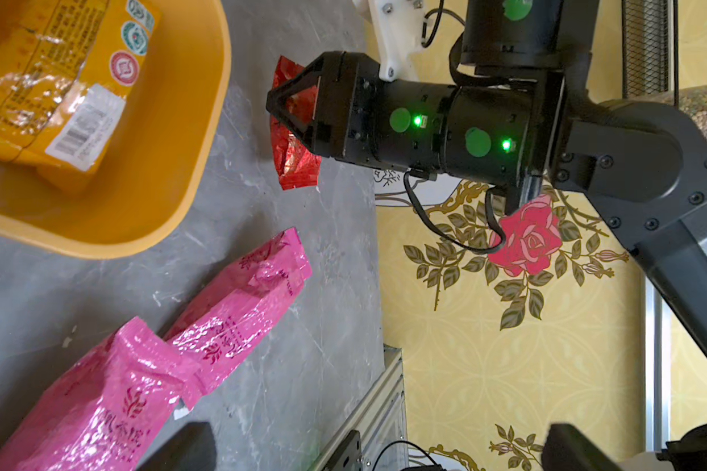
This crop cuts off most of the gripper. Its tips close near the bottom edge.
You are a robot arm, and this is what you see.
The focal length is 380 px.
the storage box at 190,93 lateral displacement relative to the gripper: 10.4cm to the left
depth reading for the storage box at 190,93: 21.8cm
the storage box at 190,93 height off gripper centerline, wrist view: 5.5cm up
